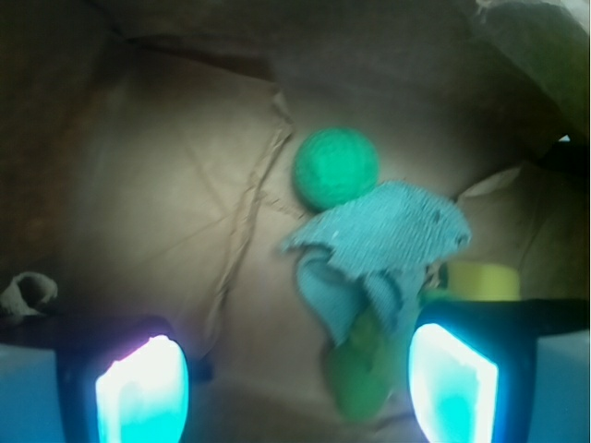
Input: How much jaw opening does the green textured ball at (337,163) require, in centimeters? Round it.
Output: about 4 cm
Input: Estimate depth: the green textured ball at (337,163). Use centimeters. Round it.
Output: about 14 cm
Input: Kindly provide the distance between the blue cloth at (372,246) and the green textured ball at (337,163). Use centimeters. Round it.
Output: about 4 cm
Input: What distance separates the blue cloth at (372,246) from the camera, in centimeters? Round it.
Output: about 13 cm
